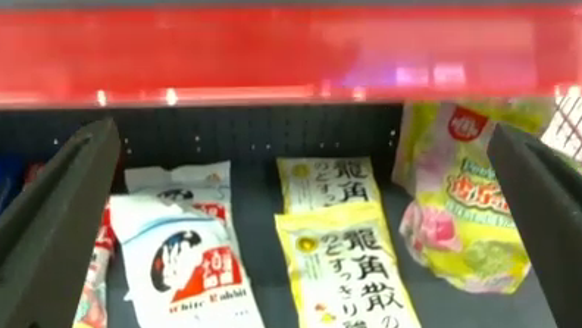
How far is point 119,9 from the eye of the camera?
0.621 feet

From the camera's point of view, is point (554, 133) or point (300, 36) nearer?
point (300, 36)

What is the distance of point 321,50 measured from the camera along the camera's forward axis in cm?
19.9

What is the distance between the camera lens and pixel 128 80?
0.198 metres

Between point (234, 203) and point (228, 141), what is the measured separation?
3.30 inches

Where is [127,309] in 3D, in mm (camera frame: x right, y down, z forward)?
(-179, 158, 521)

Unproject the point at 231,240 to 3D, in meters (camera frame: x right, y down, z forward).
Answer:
(-0.067, 0.085, 0.534)

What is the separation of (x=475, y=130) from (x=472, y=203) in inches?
2.97

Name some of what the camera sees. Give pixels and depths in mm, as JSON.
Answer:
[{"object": "snack packets", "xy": [346, 269], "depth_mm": 545}]

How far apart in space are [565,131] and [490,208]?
6.26 inches

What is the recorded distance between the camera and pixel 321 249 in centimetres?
56.2

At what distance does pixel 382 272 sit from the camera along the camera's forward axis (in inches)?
21.62

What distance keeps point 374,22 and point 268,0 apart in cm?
4.3

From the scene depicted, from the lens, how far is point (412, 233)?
0.584m

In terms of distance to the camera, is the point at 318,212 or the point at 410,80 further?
the point at 318,212

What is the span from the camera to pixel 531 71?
0.208m

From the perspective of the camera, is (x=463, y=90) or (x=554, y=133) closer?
(x=463, y=90)

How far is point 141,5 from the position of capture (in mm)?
191
